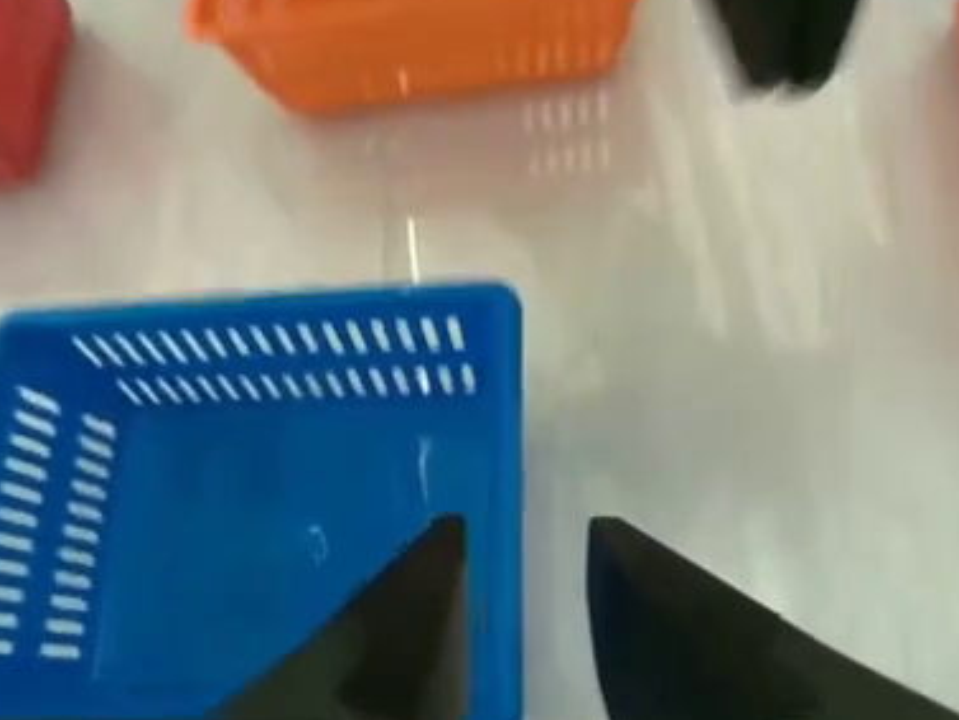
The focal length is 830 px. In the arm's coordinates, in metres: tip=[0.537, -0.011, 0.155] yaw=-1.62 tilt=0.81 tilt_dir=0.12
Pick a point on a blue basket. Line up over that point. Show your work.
Blue basket: at (232, 502)
Spot straight below the gripper: (579, 679)
Error right in the image ~ -0.104 m
Error up in the image ~ 0.055 m
Image right, in the arm's axes = (cos(yaw), sin(yaw)) = (cos(-1.62), sin(-1.62)) = (-0.049, -0.999)
Image up, in the arm's axes = (-sin(yaw), cos(yaw)) = (0.999, -0.049)
Move = error right * image right + error up * image up = -0.104 * (-0.049, -0.999) + 0.055 * (0.999, -0.049) = (0.060, 0.101) m
New position = tip + move = (0.537, -0.011) + (0.060, 0.101) = (0.597, 0.090) m
Distance to move = sqrt(0.060**2 + 0.101**2) = 0.117 m
Lined up to begin with (within 0.02 m)? 0.117 >= 0.02, so no
